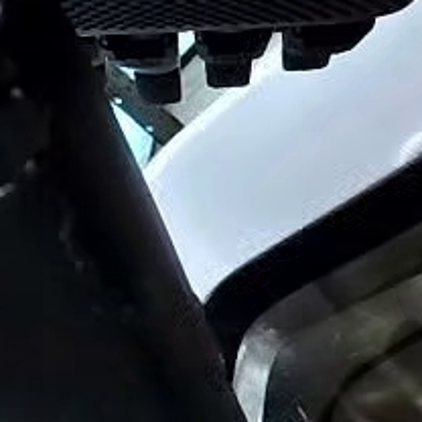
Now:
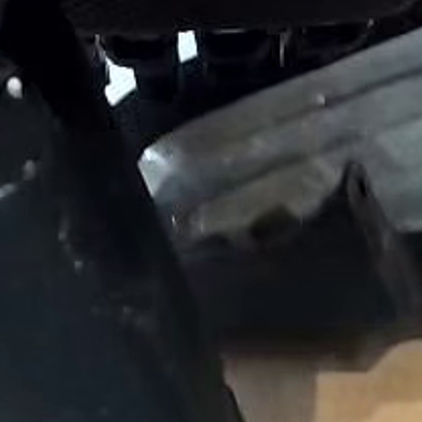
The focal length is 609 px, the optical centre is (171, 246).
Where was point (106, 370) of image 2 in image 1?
on the gripper
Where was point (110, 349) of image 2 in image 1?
on the gripper
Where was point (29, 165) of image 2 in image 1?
on the gripper
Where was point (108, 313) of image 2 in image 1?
on the gripper
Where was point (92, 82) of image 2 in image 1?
on the gripper
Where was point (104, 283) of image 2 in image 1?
on the gripper
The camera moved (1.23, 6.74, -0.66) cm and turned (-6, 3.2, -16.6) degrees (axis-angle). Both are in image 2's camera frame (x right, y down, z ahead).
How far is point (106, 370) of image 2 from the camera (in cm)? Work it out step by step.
Same point in image 1: it moves with the camera, so can't triangulate
Depth ≈ 6.0 cm
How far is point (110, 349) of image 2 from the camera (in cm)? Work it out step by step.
Same point in image 1: it moves with the camera, so can't triangulate
Depth ≈ 6.0 cm
